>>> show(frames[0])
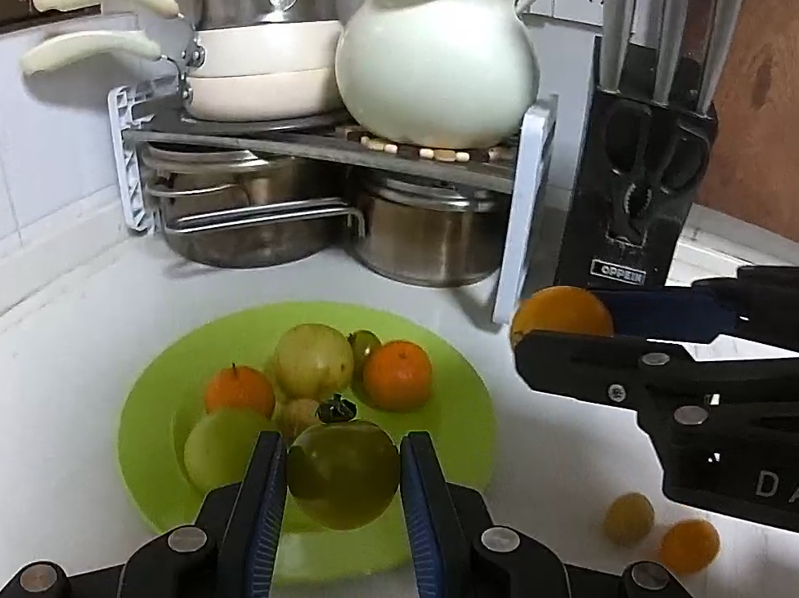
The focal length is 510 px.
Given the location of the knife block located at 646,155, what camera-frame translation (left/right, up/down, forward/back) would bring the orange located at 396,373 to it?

Right by 159 millimetres / up by 134 millimetres / back by 28 millimetres.

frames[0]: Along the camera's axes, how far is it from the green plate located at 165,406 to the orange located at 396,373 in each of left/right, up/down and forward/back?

Right by 141 millimetres / up by 22 millimetres / back by 3 millimetres.

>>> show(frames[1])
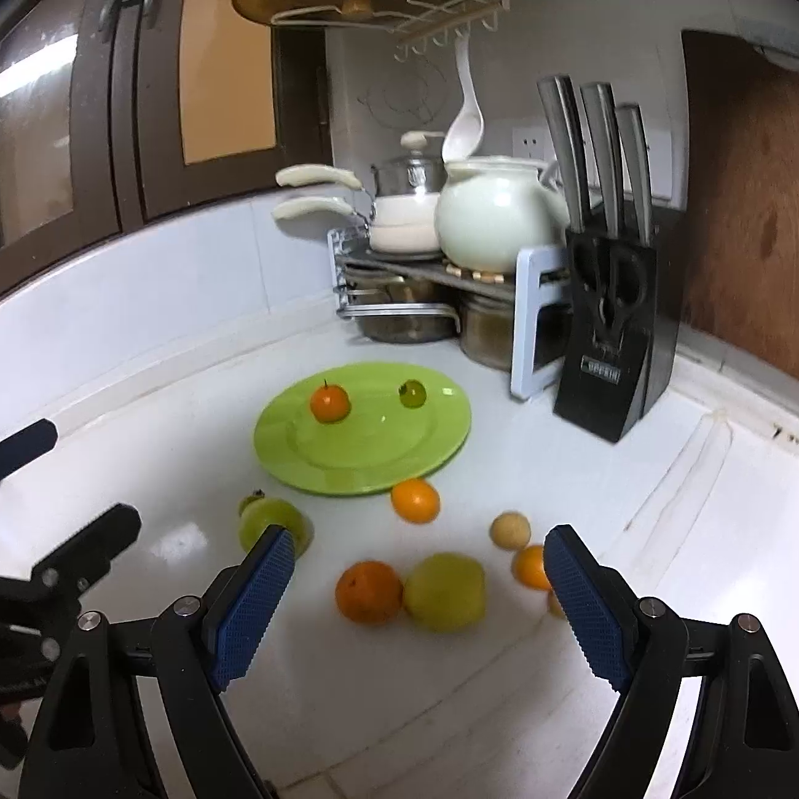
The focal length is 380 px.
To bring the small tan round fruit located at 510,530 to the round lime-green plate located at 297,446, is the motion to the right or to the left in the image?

Left.

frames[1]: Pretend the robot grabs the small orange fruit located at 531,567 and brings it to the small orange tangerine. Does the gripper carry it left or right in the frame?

Left.

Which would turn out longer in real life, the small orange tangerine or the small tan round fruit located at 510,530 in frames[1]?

The small orange tangerine.

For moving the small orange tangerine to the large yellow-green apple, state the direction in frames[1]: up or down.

Down.

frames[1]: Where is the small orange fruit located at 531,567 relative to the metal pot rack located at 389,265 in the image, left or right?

Right.

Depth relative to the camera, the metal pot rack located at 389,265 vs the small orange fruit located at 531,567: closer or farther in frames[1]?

Farther.

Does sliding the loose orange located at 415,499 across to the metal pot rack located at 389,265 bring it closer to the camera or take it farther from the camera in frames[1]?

Farther.

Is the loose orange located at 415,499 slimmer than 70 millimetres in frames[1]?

Yep.

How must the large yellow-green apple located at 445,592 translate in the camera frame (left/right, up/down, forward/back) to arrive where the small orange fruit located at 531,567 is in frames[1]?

Right by 57 millimetres / up by 0 millimetres / forward by 30 millimetres.

